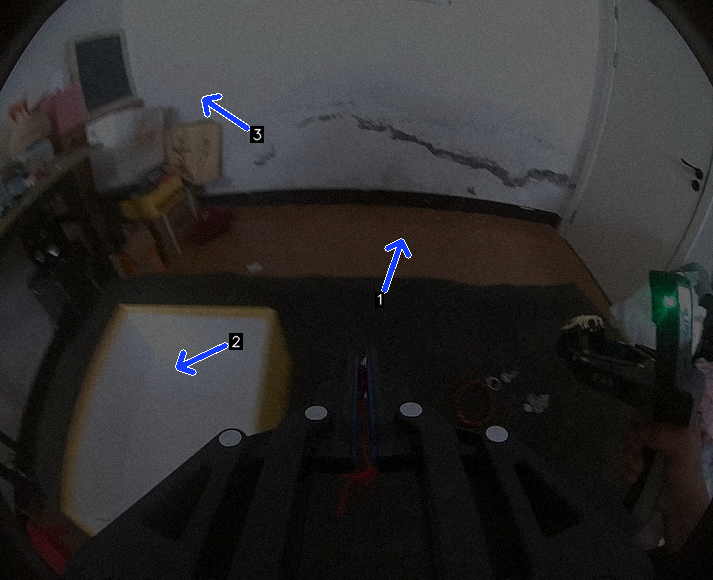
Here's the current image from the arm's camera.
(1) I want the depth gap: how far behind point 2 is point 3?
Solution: 71.7 cm
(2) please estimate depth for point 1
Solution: 133.0 cm
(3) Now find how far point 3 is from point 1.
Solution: 134.2 cm
